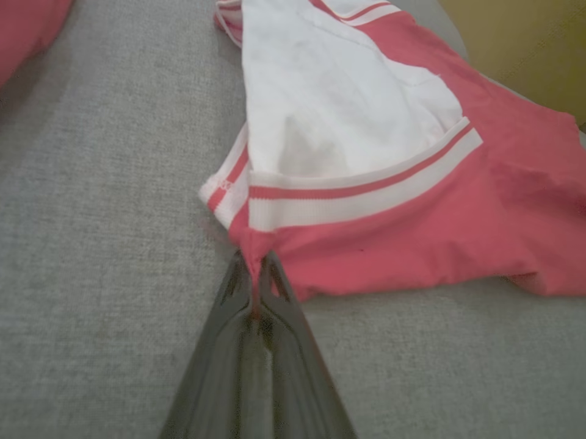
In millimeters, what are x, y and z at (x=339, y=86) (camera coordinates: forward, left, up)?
(139, -21, 60)

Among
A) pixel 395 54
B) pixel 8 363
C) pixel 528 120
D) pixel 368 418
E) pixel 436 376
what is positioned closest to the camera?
pixel 8 363

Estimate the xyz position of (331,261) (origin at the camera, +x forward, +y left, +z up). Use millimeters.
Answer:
(119, -15, -16)

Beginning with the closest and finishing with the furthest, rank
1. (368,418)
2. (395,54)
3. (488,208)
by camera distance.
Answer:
1. (368,418)
2. (488,208)
3. (395,54)

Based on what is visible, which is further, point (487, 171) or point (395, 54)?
point (395, 54)

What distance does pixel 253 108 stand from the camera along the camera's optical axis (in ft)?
0.361

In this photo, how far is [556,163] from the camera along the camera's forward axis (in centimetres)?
26.7

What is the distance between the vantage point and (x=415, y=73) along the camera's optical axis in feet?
0.642

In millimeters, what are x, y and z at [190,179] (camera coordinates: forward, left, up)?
(111, 39, 15)

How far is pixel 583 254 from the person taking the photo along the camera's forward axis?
20.2 cm

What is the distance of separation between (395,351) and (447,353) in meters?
0.028

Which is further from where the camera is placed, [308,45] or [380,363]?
[308,45]

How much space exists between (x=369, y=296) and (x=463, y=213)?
2.66 inches

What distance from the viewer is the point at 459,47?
0.629m

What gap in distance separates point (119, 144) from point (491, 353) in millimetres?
183

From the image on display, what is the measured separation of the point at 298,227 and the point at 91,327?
73mm

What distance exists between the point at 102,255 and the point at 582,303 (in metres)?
0.272

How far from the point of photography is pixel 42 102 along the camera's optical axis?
0.325ft

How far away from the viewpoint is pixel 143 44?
0.139m

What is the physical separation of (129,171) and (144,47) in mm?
76

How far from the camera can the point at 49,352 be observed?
0.069m

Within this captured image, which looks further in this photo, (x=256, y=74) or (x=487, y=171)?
(x=487, y=171)

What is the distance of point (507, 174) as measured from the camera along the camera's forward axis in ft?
0.638
